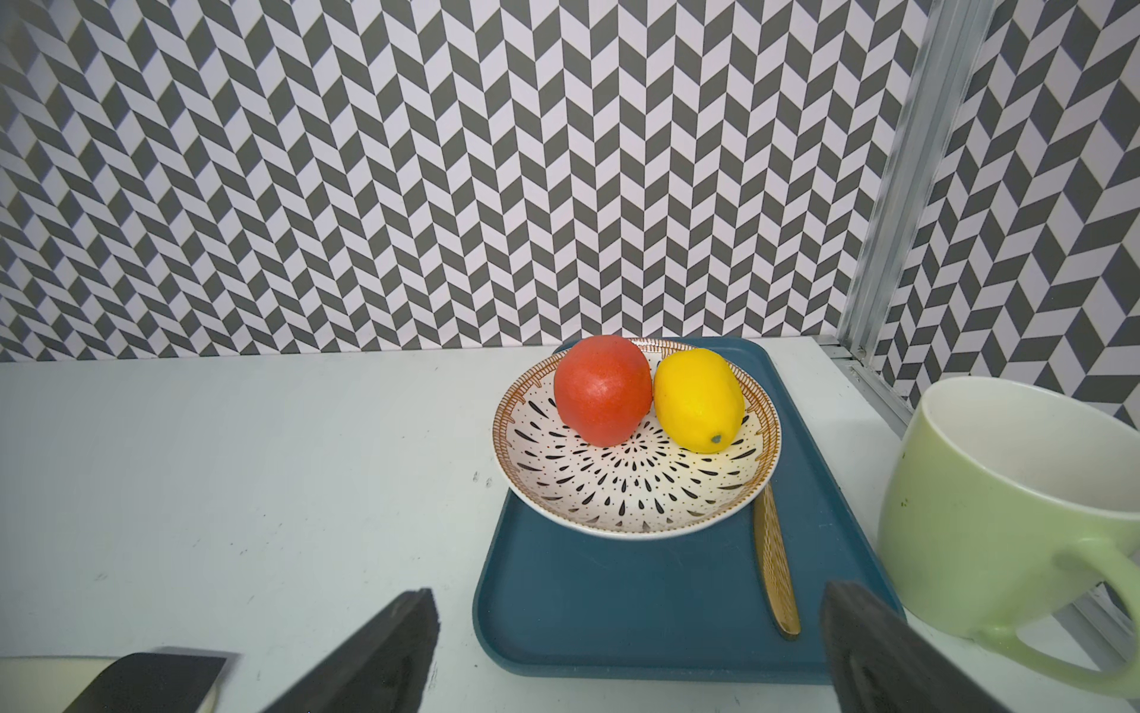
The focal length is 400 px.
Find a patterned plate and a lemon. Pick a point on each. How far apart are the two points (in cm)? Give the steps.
Patterned plate: at (635, 486), depth ≈ 25.2 cm
Lemon: at (699, 398), depth ≈ 24.9 cm
Offset across the image ≈ 6.5 cm
Depth offset = 25.2 - 24.9 = 0.3 cm
Distance = √(offset across the image² + depth offset²) = √(6.5² + 0.3²) = 6.5 cm
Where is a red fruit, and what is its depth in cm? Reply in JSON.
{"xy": [601, 398], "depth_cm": 25.9}
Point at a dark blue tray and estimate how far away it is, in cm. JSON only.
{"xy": [617, 605], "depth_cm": 21.2}
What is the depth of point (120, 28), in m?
0.334
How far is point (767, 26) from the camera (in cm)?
33.5
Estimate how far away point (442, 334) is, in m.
0.470
